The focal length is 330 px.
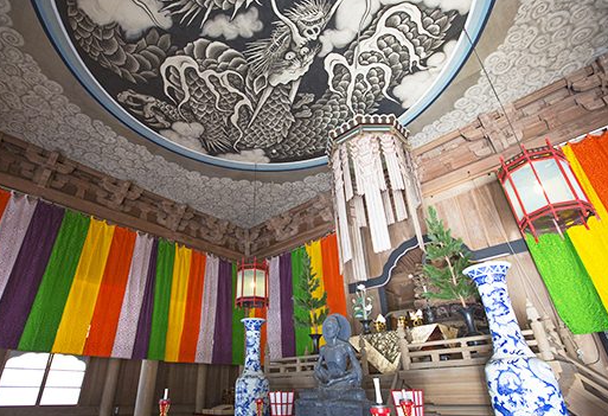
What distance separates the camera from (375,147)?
3424mm

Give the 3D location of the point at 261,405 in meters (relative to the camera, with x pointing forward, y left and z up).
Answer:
(3.34, 0.45, -2.05)

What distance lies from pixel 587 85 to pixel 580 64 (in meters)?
0.28

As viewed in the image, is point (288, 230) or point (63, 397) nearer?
point (63, 397)

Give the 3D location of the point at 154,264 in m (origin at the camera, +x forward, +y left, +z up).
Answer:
(5.80, 2.72, -1.04)

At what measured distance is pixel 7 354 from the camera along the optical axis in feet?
14.9

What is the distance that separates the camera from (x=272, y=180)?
6072 mm

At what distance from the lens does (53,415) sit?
4.64 metres

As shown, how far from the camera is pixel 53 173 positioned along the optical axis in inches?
202

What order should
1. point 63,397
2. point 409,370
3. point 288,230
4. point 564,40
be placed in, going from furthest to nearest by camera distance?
1. point 288,230
2. point 63,397
3. point 564,40
4. point 409,370

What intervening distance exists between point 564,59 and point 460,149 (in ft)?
5.06

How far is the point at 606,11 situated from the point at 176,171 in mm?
5996

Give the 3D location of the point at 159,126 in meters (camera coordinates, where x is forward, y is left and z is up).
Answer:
(4.83, 2.18, 1.22)

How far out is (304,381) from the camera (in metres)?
3.91

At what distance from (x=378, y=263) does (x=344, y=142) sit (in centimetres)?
274

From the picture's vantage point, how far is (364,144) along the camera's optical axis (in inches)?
136

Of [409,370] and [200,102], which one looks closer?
[409,370]

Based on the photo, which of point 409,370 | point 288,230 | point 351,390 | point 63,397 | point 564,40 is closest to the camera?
point 351,390

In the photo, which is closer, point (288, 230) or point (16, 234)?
point (16, 234)

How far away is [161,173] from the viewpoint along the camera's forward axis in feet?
18.9

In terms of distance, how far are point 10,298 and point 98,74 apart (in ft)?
10.3

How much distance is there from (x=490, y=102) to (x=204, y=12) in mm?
3899

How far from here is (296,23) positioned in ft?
12.0
